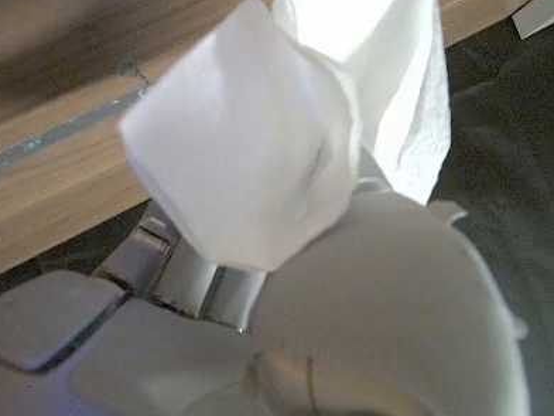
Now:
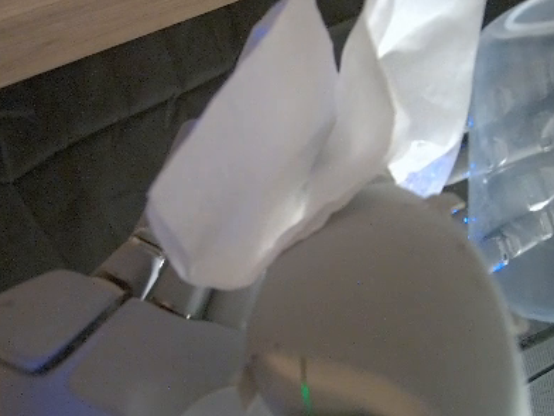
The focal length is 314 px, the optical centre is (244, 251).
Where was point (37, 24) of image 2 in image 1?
[128, 173]
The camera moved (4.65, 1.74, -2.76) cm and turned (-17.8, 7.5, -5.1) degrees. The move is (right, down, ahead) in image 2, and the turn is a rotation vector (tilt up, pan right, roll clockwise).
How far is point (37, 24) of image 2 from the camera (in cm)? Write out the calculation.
Match in image 1: (128, 173)
Lens distortion: small, but non-square pixels can throw off triangulation
Depth ≈ 29.4 cm
